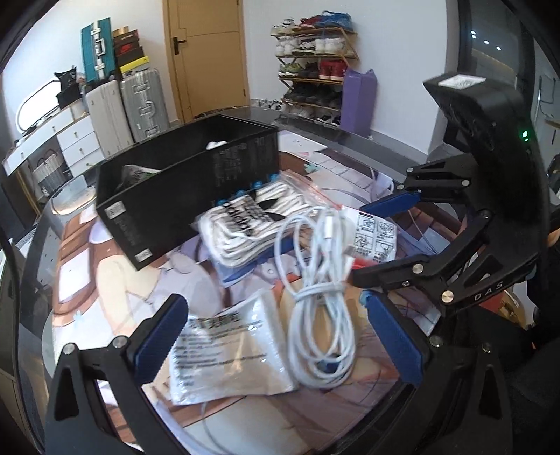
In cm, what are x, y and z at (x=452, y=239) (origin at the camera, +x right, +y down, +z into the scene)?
(19.0, 0.7, 17.9)

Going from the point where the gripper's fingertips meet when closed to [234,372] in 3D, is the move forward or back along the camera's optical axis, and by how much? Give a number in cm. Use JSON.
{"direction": "back", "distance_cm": 2.5}

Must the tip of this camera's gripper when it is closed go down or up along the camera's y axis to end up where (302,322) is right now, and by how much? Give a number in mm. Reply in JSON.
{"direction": "down", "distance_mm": 20}

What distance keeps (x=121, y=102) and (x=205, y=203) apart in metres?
1.844

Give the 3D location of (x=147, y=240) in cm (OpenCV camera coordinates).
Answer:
(-11.1, 0.7, 15.9)

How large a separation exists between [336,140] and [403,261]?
311 mm

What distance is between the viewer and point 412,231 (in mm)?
190

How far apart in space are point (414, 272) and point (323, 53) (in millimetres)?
1620

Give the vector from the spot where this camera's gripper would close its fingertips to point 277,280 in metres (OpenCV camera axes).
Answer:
(0.000, 0.001, 0.029)

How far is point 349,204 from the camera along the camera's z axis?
221 millimetres

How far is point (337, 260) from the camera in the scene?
0.436 feet

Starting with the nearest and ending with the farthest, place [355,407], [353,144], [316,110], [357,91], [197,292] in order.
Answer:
[355,407]
[197,292]
[353,144]
[357,91]
[316,110]

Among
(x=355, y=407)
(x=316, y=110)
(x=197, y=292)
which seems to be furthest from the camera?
(x=316, y=110)

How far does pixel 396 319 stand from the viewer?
0.259 feet

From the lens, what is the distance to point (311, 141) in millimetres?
351

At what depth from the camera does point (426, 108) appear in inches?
40.34

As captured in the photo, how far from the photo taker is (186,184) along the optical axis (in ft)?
0.524

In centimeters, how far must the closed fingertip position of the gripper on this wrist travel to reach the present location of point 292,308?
2.3

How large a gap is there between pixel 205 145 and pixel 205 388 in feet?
0.890

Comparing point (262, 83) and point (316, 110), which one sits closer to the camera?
point (316, 110)

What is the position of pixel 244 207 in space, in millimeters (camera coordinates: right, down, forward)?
(-28, -21, 179)

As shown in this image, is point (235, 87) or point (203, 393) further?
point (235, 87)

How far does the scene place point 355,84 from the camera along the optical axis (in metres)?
1.097

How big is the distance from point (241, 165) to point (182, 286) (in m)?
0.117

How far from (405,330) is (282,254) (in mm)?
119

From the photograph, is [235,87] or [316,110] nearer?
[316,110]

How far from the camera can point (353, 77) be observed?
1.072 metres
